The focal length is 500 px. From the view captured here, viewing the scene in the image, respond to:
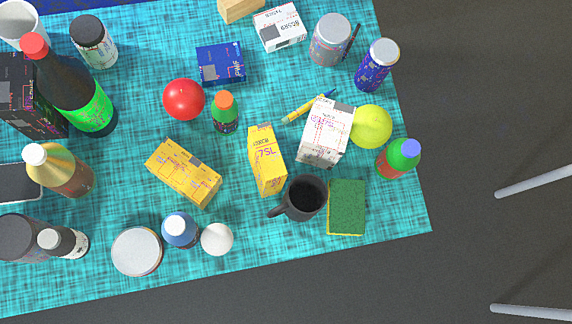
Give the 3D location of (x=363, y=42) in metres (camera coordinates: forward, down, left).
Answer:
(1.010, -0.240, -0.155)

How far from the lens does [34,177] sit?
0.746 m

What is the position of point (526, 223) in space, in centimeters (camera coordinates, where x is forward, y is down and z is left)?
(171.8, 21.2, -82.3)

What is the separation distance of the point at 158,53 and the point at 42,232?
0.403m

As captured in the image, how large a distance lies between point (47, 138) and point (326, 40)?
53.1 centimetres

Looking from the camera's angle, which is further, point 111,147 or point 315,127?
point 111,147

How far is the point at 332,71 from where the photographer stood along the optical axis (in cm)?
98.9

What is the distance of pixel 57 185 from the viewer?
2.520ft

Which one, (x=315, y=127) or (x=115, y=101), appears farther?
(x=115, y=101)

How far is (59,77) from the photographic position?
0.702 metres

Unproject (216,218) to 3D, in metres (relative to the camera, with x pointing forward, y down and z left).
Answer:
(0.902, 0.102, 0.125)

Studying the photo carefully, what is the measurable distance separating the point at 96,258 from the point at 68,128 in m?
0.242

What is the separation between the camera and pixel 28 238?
2.493 feet

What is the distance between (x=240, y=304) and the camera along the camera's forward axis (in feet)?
5.158

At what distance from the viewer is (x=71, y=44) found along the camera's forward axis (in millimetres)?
954

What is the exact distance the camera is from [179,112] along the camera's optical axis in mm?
885

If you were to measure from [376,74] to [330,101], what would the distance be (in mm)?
125

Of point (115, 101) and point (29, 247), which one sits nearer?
point (29, 247)

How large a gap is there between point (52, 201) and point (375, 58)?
61.7cm

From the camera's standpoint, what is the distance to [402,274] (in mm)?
1640

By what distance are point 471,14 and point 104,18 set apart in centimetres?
141.8
